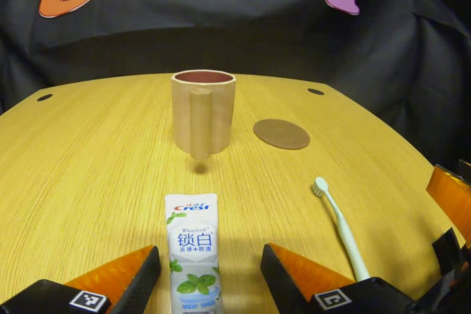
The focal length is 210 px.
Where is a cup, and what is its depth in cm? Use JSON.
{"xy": [201, 86], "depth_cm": 20.0}
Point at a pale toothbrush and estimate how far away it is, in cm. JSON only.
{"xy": [320, 186], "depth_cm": 20.6}
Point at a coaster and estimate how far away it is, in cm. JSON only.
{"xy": [282, 134], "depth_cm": 30.8}
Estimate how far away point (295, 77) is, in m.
0.616
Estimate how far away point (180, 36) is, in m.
0.496
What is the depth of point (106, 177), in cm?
21.4
